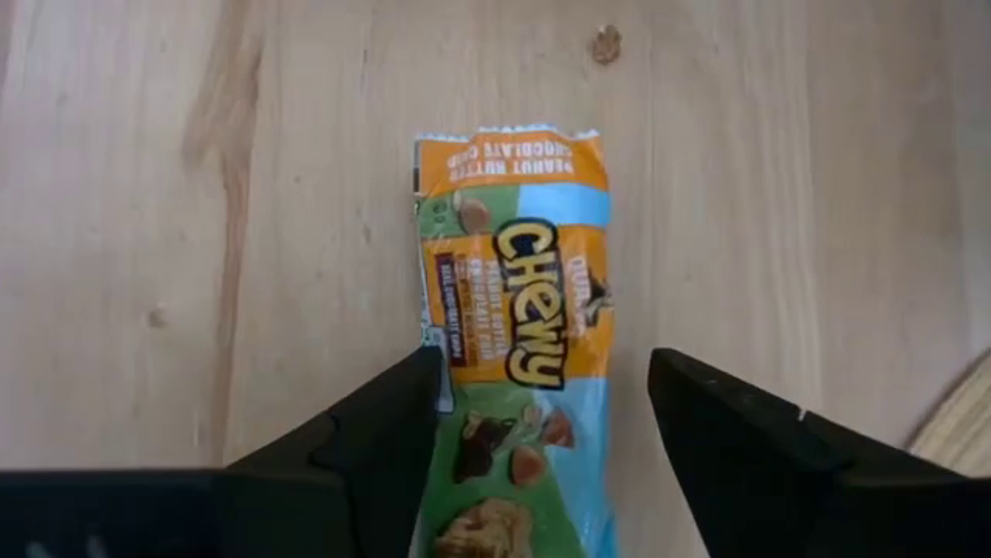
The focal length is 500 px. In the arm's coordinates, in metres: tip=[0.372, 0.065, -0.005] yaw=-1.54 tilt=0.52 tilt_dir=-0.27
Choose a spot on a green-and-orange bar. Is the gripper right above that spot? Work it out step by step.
Green-and-orange bar: at (511, 394)
Going straight down, the gripper lands at: (545, 368)
Gap right in the image: about -0.011 m
Gap up in the image: about -0.004 m
Image right, in the arm's axes = (cos(yaw), sin(yaw)) = (cos(-1.54), sin(-1.54)) = (0.031, -1.000)
Image up, in the arm's axes = (-sin(yaw), cos(yaw)) = (1.000, 0.031)
Move = gap right * image right + gap up * image up = -0.011 * (0.031, -1.000) + (-0.004) * (1.000, 0.031) = (-0.004, 0.011) m
New position = tip + move = (0.372, 0.065) + (-0.004, 0.011) = (0.368, 0.076) m
Length of the move = sqrt((-0.004)^2 + 0.011^2) = 0.012 m
Lined up (within 0.02 m)? 0.012 < 0.02, so yes
